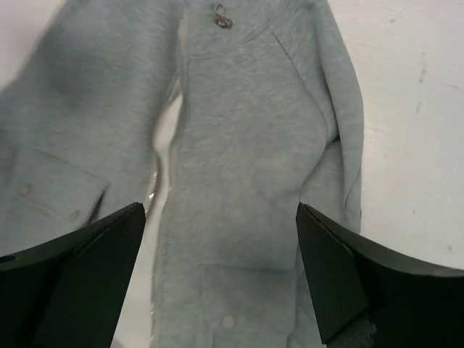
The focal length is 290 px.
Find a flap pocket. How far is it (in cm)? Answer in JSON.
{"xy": [249, 304], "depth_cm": 34.3}
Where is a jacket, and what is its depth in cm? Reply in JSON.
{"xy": [268, 138], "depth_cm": 33.7}
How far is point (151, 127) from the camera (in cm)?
37.1
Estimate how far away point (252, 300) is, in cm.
34.3
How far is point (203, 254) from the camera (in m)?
0.36
